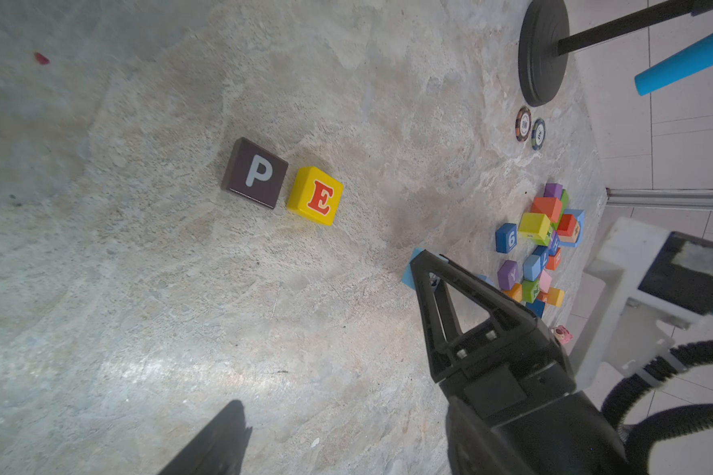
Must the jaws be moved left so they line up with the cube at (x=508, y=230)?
No.
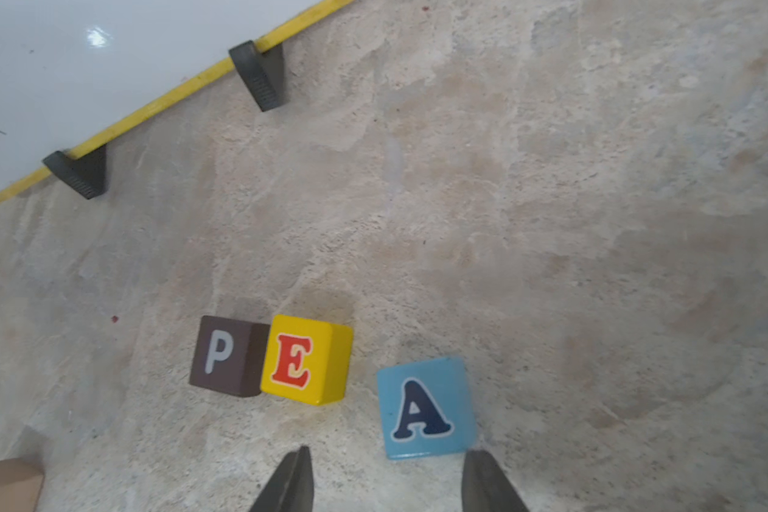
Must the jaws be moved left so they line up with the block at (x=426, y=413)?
No.
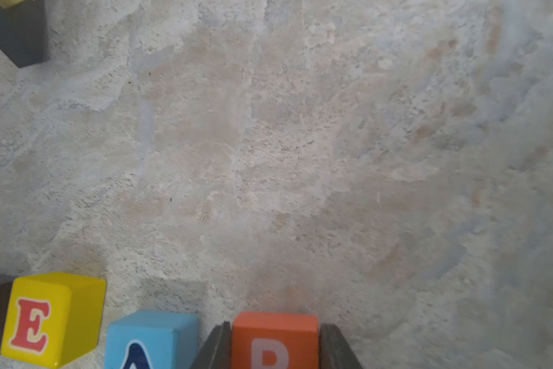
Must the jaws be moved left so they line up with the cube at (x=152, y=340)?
Yes.
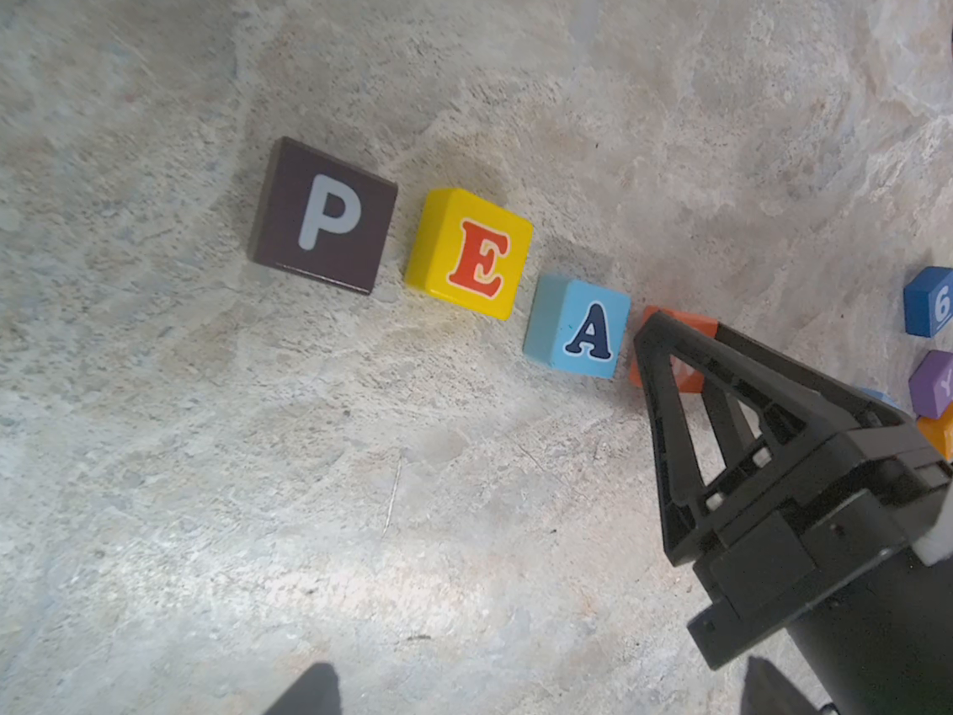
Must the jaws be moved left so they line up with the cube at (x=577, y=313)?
No.
